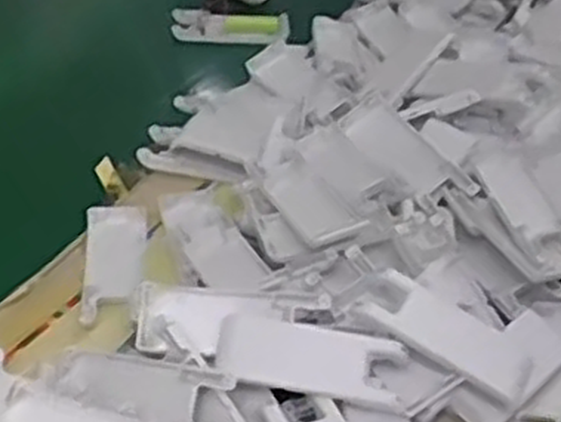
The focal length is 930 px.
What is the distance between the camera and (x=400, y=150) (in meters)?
0.636

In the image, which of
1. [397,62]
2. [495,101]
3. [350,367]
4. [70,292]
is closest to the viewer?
[350,367]

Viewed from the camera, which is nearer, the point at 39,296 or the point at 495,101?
the point at 39,296

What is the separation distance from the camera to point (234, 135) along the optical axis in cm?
66.9

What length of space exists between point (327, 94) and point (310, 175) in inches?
4.30

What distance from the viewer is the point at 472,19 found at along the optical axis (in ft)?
2.733

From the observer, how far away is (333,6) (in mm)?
881

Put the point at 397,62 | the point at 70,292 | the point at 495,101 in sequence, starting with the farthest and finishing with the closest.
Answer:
1. the point at 397,62
2. the point at 495,101
3. the point at 70,292

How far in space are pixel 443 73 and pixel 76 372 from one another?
0.372 metres

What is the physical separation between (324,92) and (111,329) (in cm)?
26.4

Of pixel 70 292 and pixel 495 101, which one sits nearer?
pixel 70 292

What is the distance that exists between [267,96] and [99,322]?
23.6 cm

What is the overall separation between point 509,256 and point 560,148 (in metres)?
0.095

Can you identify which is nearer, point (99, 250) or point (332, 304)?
point (332, 304)

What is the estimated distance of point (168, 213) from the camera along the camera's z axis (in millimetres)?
639

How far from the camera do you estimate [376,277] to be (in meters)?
0.532

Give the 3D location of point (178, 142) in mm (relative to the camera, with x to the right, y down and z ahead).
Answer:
(-74, -49, 678)

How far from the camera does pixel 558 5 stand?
0.837 meters

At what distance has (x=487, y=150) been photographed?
0.640m

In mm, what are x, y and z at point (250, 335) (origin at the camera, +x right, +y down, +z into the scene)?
(-16, 69, 511)

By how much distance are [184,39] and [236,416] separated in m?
0.454

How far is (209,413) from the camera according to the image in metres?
0.489

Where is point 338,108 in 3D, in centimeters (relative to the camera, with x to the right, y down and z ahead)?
(4.4, -7.7, 70.4)
